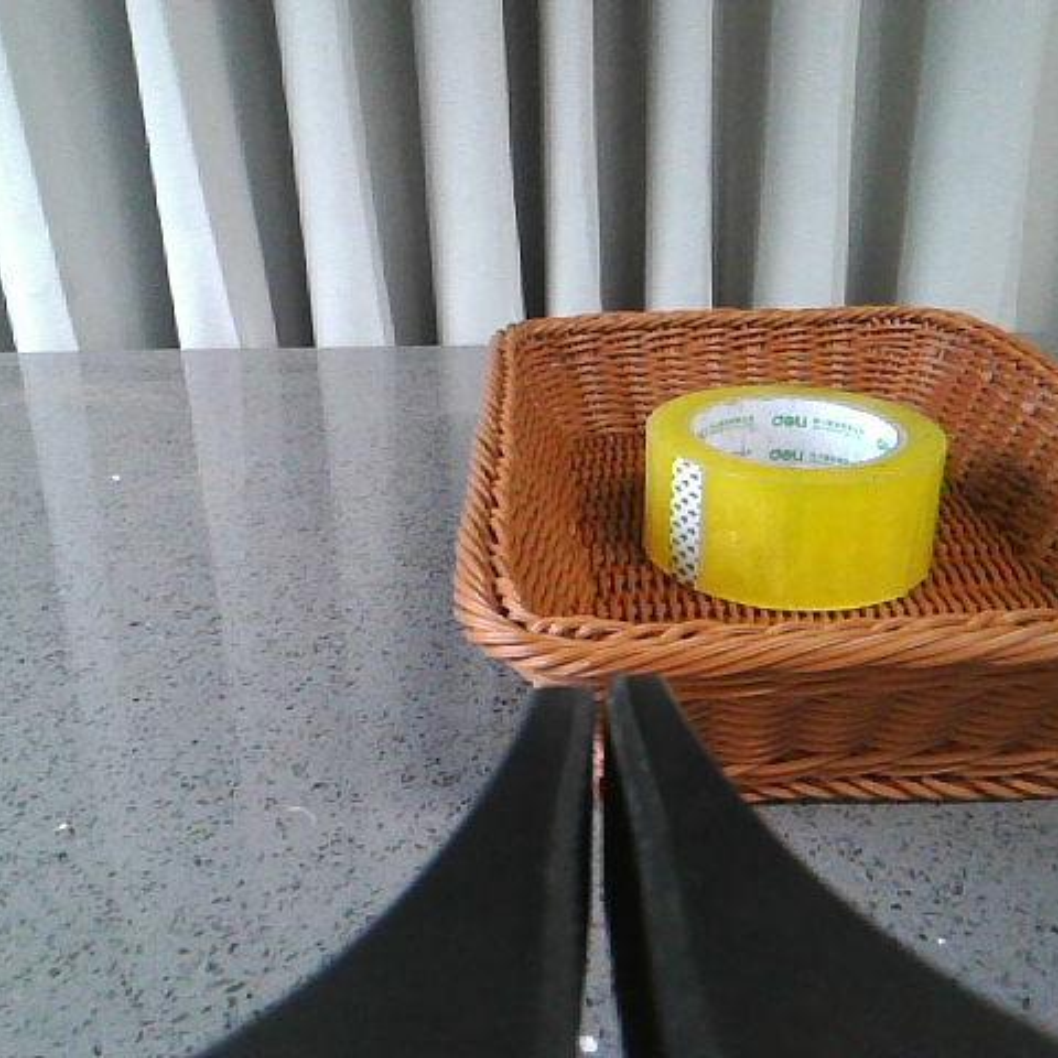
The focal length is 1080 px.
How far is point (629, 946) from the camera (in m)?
0.09
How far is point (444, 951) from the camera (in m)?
0.07
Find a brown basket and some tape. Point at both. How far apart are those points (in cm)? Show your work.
Brown basket: at (1045, 677), depth ≈ 26.8 cm
Tape: at (790, 494), depth ≈ 36.2 cm
Offset in the image plane ≈ 6.5 cm
Depth offset = 36.2 − 26.8 = 9.4 cm
Total distance = √(offset in the image plane² + depth offset²) = √(6.5² + 9.4²) = 11.4 cm
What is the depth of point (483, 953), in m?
0.07
